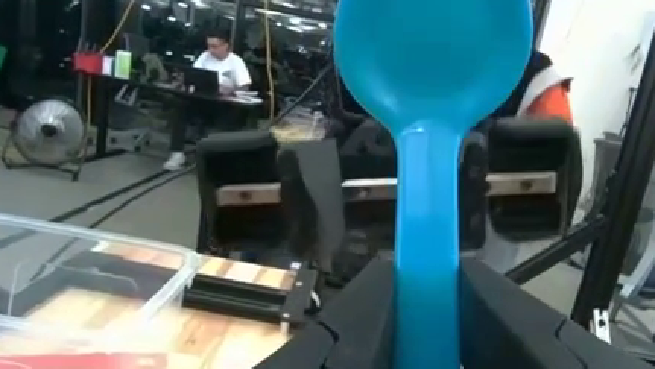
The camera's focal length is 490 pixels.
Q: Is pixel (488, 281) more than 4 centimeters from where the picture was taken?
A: Yes.
